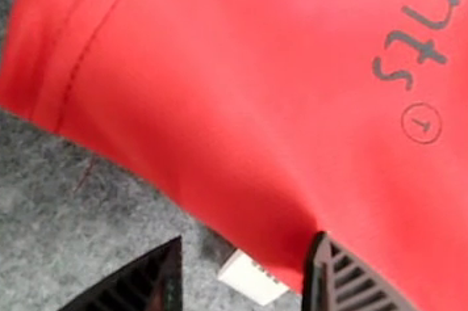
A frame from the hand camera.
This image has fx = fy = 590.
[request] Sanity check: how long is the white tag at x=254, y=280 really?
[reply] The real-world length of the white tag at x=254, y=280 comes to approximately 1.6 centimetres.
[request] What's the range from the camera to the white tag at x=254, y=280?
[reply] The depth of the white tag at x=254, y=280 is 14.8 centimetres.
